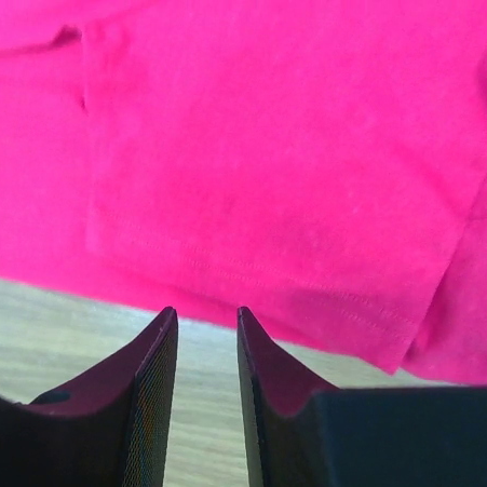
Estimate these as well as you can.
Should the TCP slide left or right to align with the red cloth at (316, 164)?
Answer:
right
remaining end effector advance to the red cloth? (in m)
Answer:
0.075
